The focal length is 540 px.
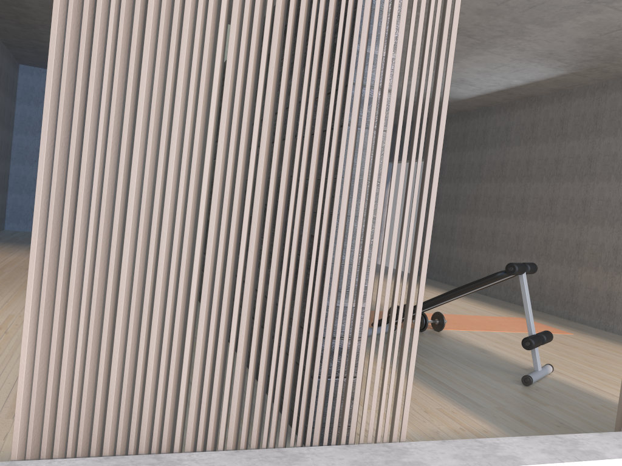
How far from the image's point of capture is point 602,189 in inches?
237

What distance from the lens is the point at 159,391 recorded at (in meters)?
1.42

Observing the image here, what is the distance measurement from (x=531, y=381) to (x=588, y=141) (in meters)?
3.99

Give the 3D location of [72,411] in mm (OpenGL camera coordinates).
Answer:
(-596, -446, -1347)

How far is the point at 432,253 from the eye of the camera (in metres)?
9.06

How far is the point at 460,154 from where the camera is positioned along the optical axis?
856cm

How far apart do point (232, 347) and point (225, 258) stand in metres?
0.25

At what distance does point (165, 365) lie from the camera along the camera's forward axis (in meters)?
1.42

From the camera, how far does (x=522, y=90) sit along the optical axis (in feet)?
22.6

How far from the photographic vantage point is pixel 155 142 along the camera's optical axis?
1.38m

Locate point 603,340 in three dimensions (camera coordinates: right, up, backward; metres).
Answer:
(2.84, -1.05, -5.23)

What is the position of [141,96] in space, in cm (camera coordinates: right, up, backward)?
(-42, 34, -134)

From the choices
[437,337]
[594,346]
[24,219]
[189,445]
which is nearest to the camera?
[189,445]

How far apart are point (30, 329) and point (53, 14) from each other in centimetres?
75

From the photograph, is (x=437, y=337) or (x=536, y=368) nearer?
(x=536, y=368)

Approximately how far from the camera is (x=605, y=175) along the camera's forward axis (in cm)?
599

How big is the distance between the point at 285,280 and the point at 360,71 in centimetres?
63

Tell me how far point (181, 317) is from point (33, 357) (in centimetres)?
36

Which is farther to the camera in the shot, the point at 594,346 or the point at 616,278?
the point at 616,278

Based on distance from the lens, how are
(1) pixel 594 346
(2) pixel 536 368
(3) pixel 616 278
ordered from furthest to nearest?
(3) pixel 616 278 > (1) pixel 594 346 > (2) pixel 536 368

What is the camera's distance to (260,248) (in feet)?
9.99

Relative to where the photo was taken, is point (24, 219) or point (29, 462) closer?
point (29, 462)

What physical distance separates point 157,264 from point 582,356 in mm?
4081
